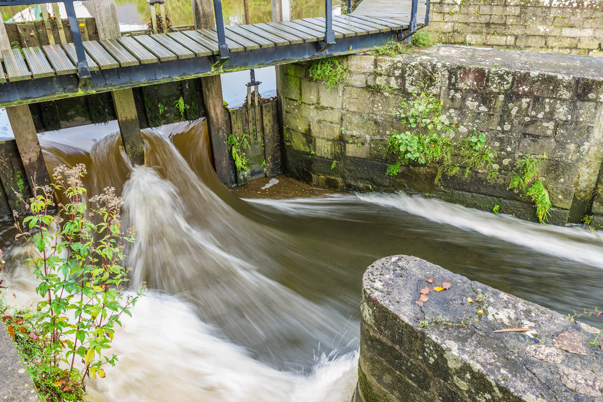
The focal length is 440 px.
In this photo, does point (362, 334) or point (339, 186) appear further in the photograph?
point (339, 186)

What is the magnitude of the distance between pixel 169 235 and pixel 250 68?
2.06 metres

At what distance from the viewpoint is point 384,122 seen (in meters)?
5.51

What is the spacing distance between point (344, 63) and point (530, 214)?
114 inches

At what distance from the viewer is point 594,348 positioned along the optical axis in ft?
6.77

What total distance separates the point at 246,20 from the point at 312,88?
120cm

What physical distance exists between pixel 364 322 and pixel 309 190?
394cm

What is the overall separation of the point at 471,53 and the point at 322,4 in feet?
31.8

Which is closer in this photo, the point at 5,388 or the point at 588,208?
the point at 5,388

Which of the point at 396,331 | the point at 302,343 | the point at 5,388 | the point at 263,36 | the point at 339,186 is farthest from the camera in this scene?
the point at 339,186

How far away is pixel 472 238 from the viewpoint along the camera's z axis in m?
5.07

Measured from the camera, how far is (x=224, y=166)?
20.4 feet

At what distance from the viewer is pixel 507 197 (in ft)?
17.2

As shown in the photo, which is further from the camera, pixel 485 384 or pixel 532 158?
pixel 532 158

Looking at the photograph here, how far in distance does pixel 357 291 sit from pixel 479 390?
7.53ft

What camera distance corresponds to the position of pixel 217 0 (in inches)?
153

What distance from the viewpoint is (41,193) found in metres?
5.10

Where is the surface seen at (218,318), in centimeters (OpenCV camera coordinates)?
(-76, 107, 397)

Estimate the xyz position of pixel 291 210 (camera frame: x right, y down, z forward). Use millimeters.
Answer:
(-131, 128, 5840)

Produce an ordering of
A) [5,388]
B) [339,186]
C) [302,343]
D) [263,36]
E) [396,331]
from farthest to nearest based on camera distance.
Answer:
[339,186]
[263,36]
[302,343]
[396,331]
[5,388]

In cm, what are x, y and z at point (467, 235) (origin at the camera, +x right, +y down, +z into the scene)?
(194, 41, 511)

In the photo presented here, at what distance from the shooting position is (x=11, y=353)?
1893 millimetres

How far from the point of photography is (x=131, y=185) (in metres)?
5.35
